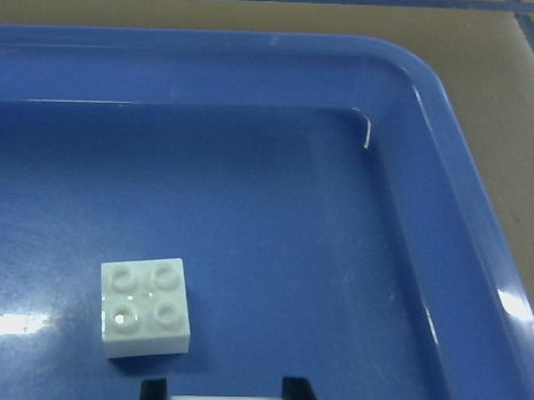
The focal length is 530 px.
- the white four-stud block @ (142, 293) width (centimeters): 3.2
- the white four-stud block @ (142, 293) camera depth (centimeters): 20.1
